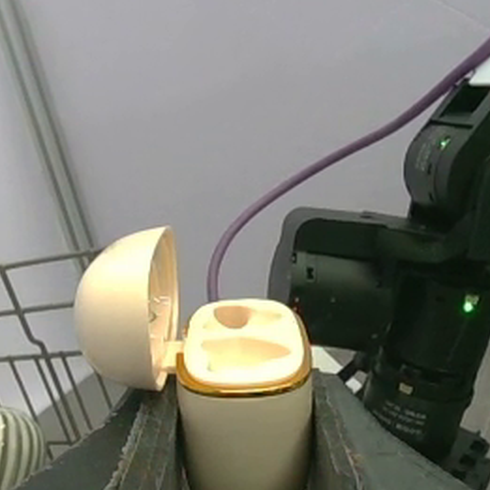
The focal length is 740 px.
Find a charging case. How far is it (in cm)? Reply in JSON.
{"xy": [239, 365], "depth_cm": 11.8}
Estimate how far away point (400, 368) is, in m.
0.39
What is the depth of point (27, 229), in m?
0.96
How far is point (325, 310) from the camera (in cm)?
36.1
